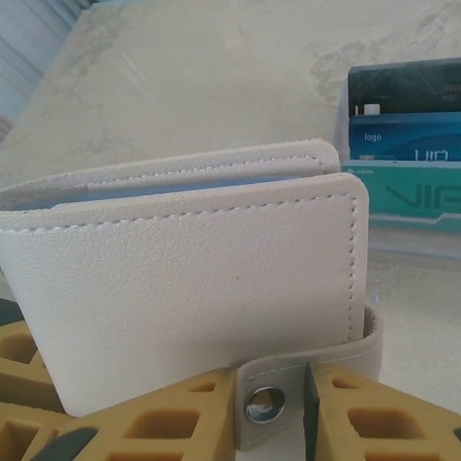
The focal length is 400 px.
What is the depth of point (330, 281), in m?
0.081
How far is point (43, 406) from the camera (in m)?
0.113
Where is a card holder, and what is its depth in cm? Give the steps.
Position in the image: (155, 273)
Opposite edges: (20, 305), (367, 231)
Apparent size = sqrt((367 - 20)^2 + (305 - 231)^2) = 355 px
Real size: about 7.2 cm
Distance = focal length * real size / apparent size = 400 * 7.2 / 355 = 8.1 cm
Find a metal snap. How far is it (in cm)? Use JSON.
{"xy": [265, 404], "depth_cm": 9.0}
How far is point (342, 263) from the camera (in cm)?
7.9
